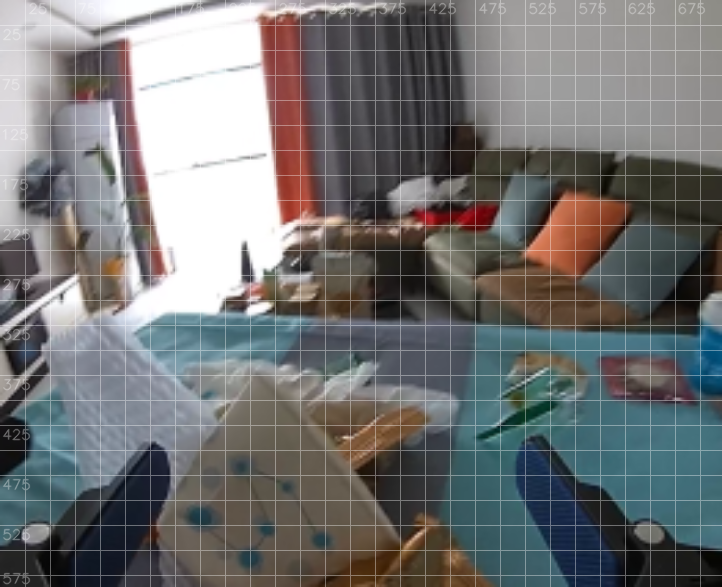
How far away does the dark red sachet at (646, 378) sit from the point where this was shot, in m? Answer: 0.30 m
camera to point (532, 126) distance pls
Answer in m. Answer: 2.71 m
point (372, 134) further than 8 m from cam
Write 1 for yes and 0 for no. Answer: 0
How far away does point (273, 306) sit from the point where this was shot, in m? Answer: 1.22 m
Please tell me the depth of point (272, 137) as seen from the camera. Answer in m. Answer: 3.57 m
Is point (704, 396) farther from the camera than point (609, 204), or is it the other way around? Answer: point (609, 204)
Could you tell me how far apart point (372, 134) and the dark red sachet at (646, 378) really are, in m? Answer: 3.77 m
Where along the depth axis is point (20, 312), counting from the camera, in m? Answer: 1.83 m
